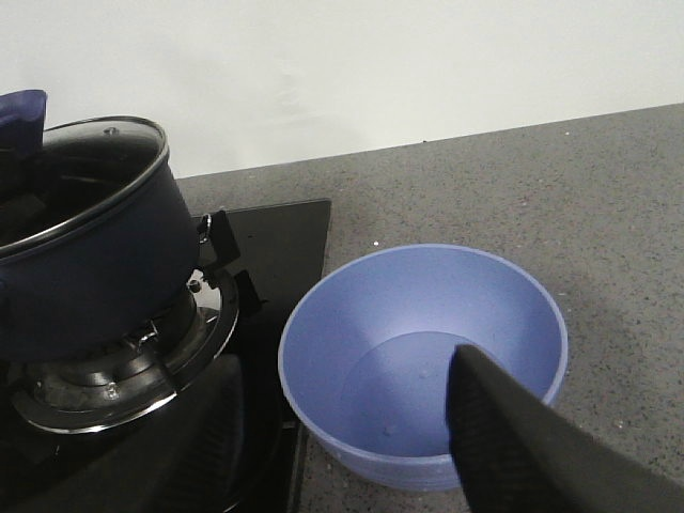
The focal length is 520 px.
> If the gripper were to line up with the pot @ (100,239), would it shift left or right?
left
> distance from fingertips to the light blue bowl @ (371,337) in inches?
9.4
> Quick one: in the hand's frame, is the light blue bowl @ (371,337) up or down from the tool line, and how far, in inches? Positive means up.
-4.4
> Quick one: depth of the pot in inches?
11.3
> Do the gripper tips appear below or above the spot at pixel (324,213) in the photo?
below
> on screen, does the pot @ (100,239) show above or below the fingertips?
above
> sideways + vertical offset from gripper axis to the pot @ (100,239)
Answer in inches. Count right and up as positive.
(-5.2, -1.1)
